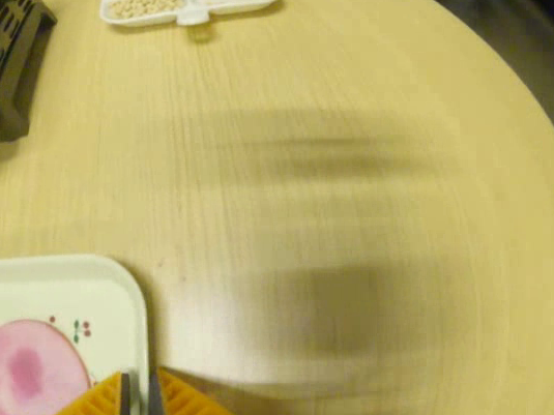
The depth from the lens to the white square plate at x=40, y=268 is thirteen centimetres.
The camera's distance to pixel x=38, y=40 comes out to twenty-three centimetres.
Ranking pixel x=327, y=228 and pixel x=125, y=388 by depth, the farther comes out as pixel x=327, y=228.
